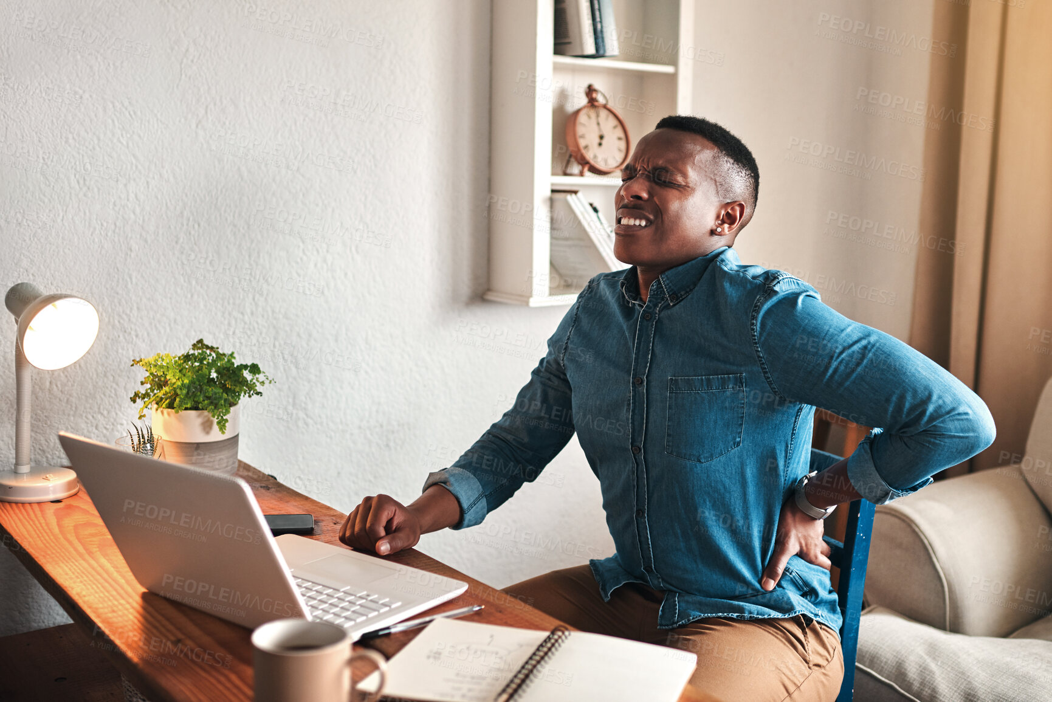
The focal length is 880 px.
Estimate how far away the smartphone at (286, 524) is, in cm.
128.5
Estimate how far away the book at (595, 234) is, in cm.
210.4
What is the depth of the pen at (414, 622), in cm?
95.0
